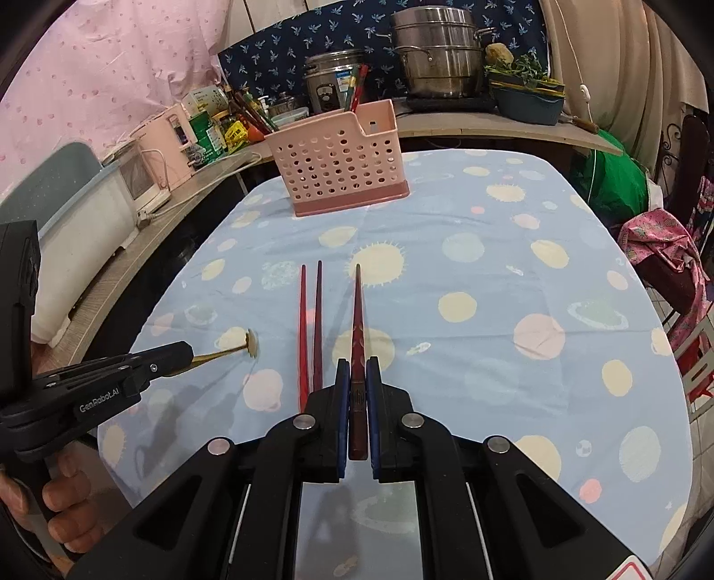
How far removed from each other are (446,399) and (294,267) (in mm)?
231

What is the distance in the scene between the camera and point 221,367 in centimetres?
24.9

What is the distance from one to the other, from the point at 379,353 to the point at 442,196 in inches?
10.13

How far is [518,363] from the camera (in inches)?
7.18

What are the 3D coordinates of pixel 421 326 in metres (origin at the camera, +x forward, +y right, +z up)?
(0.230, 0.053, -0.022)

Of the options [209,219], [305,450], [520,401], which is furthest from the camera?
[209,219]

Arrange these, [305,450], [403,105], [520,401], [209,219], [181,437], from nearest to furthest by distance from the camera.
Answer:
1. [305,450]
2. [520,401]
3. [181,437]
4. [209,219]
5. [403,105]

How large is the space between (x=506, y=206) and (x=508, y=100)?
49.9 cm

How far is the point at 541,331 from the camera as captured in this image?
0.633ft

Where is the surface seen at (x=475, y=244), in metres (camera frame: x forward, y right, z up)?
(0.280, 0.127, 0.061)

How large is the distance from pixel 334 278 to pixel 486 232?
0.182 meters

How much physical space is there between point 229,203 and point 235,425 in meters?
0.687

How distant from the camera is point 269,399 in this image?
21.5 cm

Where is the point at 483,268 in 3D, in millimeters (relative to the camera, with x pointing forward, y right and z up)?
(254, 124, 31)

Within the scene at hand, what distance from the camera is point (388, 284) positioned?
0.271 metres

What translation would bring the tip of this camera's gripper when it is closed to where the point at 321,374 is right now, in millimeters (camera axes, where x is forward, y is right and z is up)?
(92, -31, -24)

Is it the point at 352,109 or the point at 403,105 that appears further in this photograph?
the point at 403,105

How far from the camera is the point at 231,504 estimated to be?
5.0cm

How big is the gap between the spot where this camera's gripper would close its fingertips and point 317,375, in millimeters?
100

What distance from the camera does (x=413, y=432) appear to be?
0.069 metres

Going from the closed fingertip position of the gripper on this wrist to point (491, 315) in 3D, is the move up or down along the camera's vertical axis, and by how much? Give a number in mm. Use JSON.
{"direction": "up", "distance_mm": 23}

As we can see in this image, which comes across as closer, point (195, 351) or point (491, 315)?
point (491, 315)

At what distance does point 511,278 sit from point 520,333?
0.064 m

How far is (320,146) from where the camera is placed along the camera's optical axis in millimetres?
330

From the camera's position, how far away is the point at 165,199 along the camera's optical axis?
0.533 m

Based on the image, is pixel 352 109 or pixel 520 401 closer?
pixel 520 401

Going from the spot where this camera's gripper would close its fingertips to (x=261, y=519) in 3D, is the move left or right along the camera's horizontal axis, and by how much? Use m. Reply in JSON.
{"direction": "left", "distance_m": 0.020}
